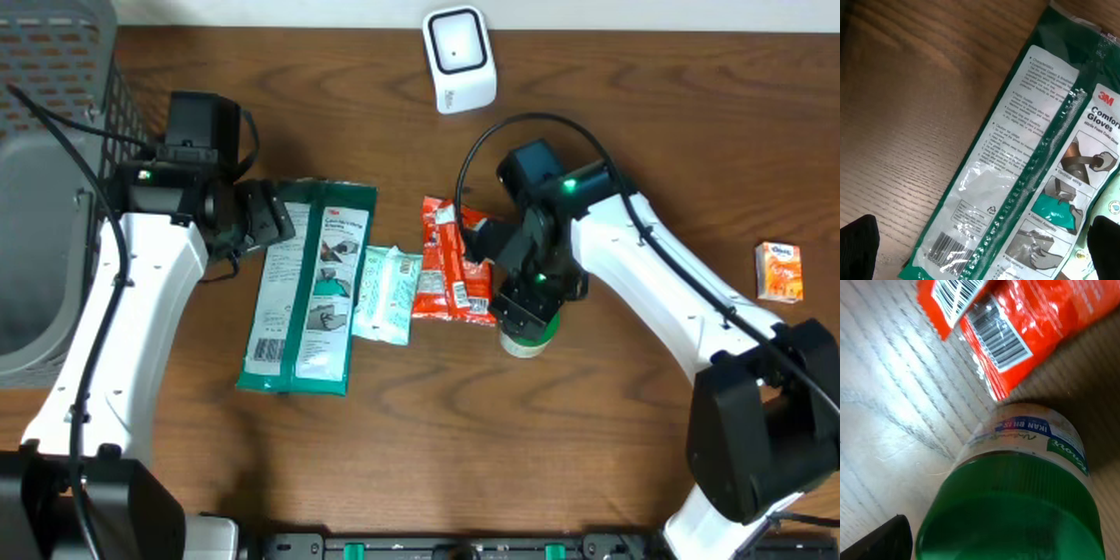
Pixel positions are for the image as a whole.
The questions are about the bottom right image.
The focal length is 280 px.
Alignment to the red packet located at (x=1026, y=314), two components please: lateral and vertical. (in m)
0.004 m to the right; 0.068 m up
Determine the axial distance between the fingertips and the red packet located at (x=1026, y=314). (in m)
0.045 m
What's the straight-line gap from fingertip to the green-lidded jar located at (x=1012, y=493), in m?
0.019 m
